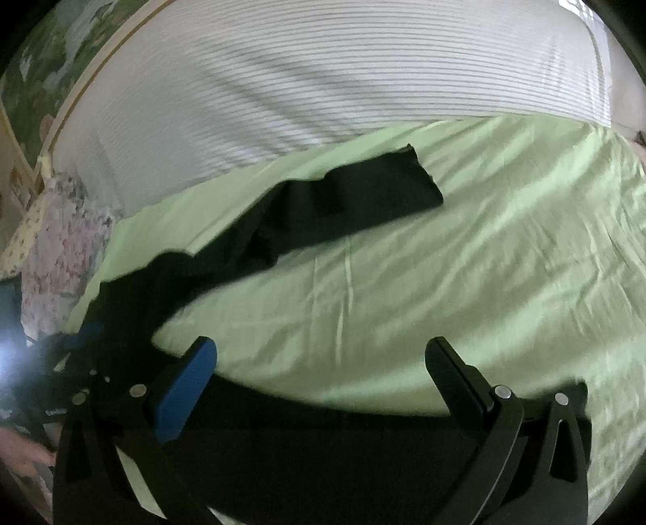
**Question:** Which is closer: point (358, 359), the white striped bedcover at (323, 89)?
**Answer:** Point (358, 359) sits closer.

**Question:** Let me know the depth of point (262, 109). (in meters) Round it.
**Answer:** Looks like 0.36 m.

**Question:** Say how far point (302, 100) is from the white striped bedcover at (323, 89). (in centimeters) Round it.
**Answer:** About 4 cm.

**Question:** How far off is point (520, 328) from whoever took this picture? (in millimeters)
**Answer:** Point (520, 328) sits about 169 mm away.

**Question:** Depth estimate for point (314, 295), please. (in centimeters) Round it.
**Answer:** 28 cm, roughly.

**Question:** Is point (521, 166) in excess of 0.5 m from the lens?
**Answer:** no

